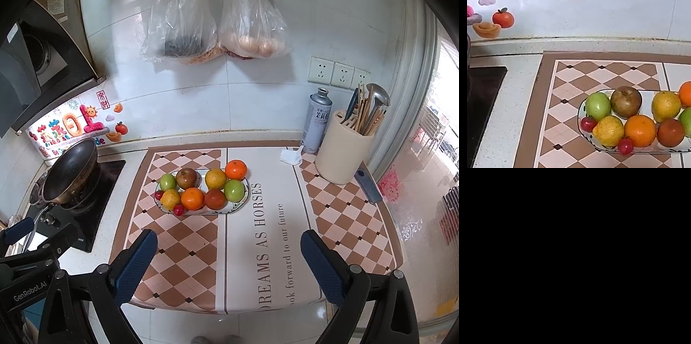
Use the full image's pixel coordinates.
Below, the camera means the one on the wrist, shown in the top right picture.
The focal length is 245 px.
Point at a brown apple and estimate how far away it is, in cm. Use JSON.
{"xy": [627, 101], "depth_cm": 48.0}
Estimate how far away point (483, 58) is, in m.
0.697
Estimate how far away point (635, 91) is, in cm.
49.6
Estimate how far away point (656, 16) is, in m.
0.579
